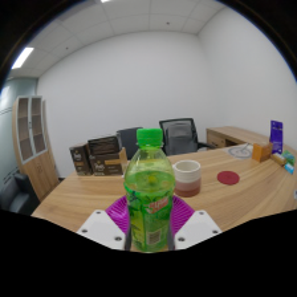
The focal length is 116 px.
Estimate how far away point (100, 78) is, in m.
1.486
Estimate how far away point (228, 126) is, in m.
1.282
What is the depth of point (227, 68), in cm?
97.9
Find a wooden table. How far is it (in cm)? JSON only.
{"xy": [239, 190], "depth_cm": 24.3}
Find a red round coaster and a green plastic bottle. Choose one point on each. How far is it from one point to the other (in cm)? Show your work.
Red round coaster: at (228, 176), depth ≈ 32.0 cm
Green plastic bottle: at (149, 192), depth ≈ 9.3 cm
Difference across the image ≈ 28.1 cm
Depth difference = 32.0 - 9.3 = 22.7 cm
Total distance = √(difference across the image² + depth difference²) = √(28.1² + 22.7²) = 36.1 cm
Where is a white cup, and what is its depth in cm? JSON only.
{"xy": [187, 176], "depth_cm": 27.3}
